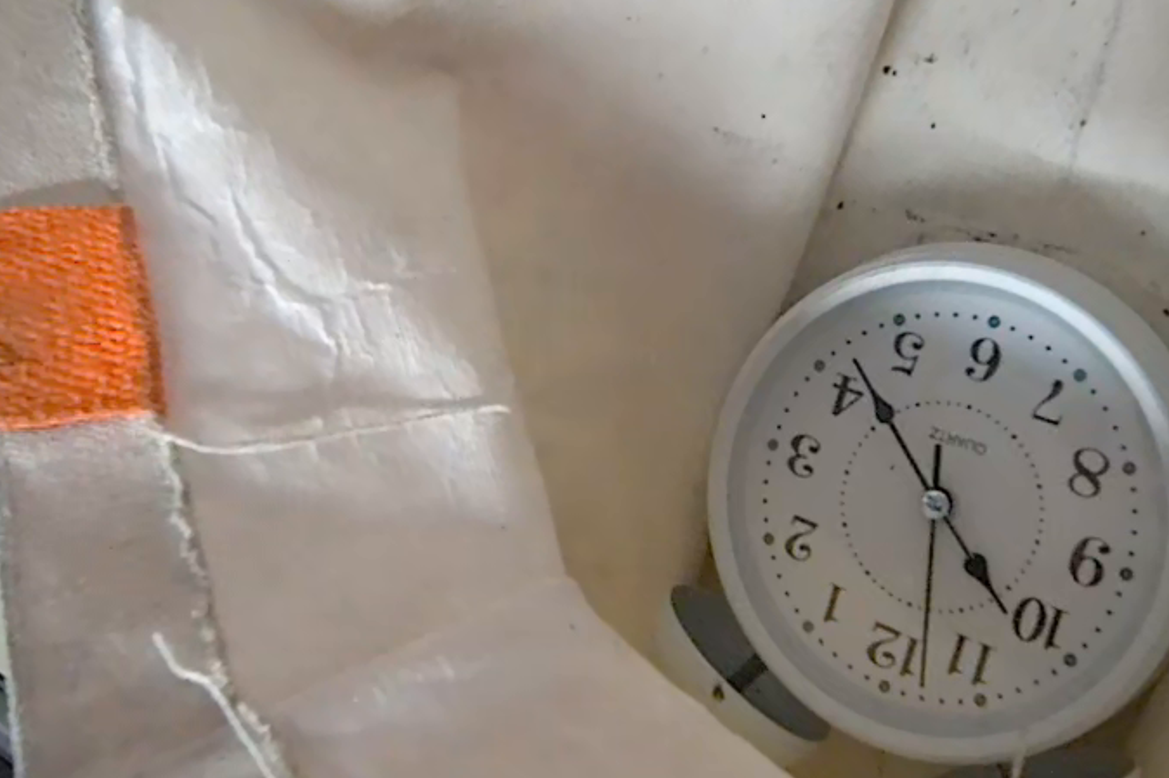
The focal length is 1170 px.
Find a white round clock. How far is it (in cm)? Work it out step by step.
Pixel: (960, 453)
Endpoints: (846, 728), (1074, 273)
Apparent size = √((1074 − 846)² + (728 − 273)²) = 509 px
True size ≈ 10.6 cm
Distance = focal length × true size / apparent size = 1170 × 10.6 / 509 = 24.4 cm
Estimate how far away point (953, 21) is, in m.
0.304
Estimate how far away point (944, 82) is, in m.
0.304
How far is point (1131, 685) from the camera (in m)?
0.236
